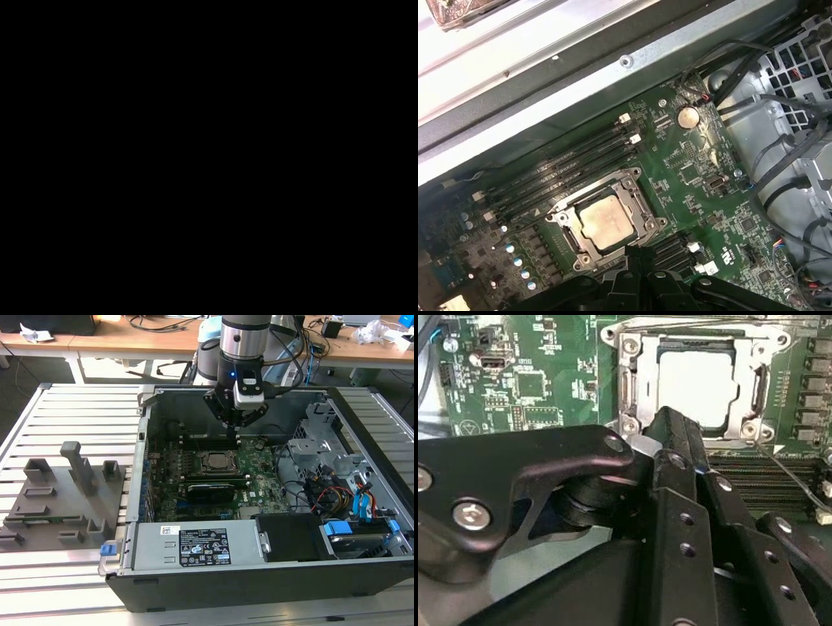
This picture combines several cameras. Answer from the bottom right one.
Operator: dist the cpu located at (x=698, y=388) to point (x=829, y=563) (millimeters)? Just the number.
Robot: 145
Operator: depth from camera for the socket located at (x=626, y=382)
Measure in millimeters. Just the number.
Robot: 238
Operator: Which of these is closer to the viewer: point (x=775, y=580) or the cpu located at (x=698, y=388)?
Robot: point (x=775, y=580)
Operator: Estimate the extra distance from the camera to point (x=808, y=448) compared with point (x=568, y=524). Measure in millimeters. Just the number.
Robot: 149
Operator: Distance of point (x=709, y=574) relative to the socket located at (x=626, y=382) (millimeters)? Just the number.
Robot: 173
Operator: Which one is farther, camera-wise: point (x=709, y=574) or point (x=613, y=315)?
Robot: point (x=613, y=315)
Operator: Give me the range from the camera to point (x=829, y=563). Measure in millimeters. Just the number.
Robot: 109
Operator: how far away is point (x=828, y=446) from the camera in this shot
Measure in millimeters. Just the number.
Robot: 256
